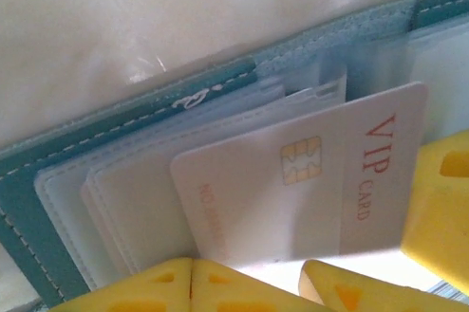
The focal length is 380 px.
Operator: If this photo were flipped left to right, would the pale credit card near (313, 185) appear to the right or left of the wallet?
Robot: left
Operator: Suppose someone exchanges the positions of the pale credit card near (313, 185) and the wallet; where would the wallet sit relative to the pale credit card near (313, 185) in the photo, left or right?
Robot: right
